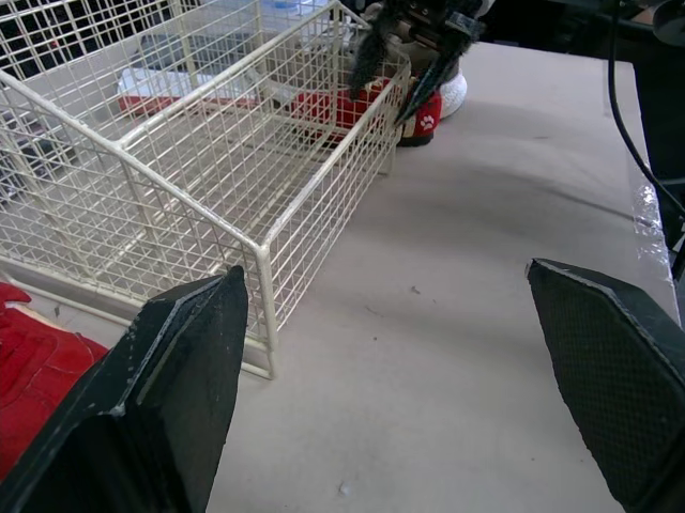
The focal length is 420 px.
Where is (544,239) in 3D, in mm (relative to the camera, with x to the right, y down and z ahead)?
(161, -10, 338)

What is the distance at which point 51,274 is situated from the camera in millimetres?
279

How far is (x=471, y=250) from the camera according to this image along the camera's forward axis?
324 millimetres

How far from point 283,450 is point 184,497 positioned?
15.9 cm

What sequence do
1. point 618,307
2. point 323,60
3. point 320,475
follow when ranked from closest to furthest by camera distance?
point 618,307 → point 320,475 → point 323,60

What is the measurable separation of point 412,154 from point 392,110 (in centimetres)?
9.5

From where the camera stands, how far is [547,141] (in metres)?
0.46

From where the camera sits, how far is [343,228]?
0.34 meters

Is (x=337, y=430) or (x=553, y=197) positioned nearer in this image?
(x=337, y=430)

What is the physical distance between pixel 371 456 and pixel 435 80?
10.46 inches

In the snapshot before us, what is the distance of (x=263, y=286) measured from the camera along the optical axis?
195 mm

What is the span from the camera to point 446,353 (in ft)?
0.83

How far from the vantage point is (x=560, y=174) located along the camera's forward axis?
0.41 meters

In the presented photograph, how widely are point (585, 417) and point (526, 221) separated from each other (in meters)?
0.30

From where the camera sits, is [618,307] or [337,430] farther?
[337,430]

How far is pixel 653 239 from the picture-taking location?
34.2 centimetres

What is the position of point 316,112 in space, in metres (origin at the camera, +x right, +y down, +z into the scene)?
(-0.028, -0.137, 0.413)

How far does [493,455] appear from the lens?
21.0 cm

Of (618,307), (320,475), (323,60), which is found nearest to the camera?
(618,307)

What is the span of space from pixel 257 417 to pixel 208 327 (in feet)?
0.54

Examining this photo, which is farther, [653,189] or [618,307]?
[653,189]

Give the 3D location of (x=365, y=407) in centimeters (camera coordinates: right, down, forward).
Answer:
(1.1, 8.4, 22.7)

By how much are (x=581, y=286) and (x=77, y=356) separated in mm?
259
